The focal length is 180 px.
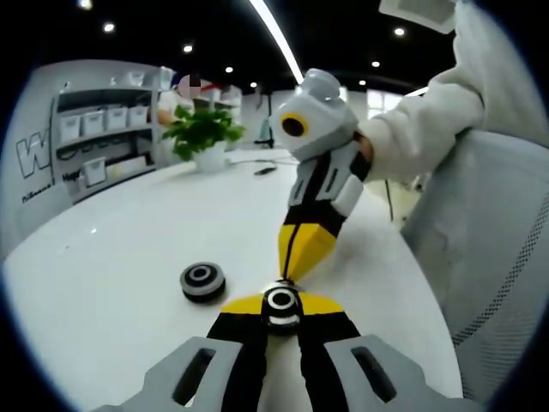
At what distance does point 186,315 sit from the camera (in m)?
0.123

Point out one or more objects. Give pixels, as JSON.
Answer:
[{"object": "black rubber ring", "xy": [282, 289]}]

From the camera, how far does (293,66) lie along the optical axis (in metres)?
2.934

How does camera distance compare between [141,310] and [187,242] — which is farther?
[187,242]

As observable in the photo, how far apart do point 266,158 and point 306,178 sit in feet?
3.002

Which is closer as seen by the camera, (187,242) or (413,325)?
(413,325)

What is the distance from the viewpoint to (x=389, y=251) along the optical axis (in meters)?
0.196

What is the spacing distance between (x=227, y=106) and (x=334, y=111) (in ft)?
14.421

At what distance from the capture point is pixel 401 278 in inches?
5.99

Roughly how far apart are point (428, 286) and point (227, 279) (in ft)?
0.699

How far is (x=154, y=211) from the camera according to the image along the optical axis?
13.28 inches

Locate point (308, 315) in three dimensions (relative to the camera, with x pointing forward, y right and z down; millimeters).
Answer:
(82, 15, 54)

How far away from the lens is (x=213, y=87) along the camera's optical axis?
10.183ft

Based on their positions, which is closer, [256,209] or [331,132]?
[331,132]

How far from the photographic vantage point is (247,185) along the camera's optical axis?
19.22 inches

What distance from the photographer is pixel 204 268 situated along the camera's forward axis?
0.153 metres

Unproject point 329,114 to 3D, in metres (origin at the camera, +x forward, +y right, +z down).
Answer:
(0.138, 0.044, -0.083)

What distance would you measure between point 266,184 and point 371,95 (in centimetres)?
524.0
